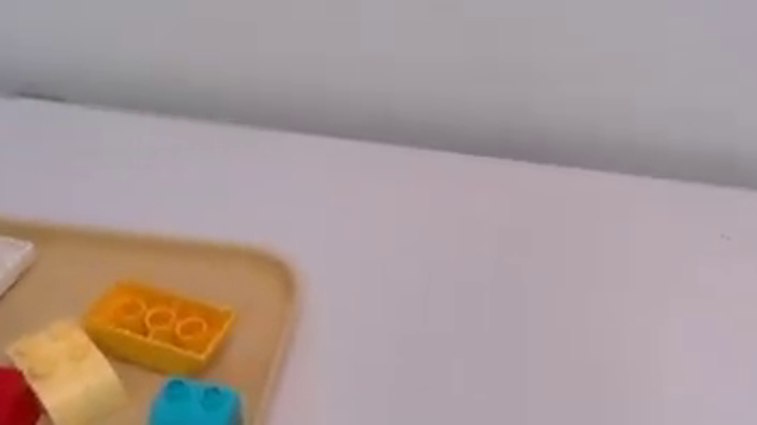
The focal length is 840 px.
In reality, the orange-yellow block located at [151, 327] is 3.8 centimetres wide.
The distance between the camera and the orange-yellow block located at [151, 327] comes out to 39.0 centimetres.
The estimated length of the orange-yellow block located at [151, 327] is 6.4 centimetres.
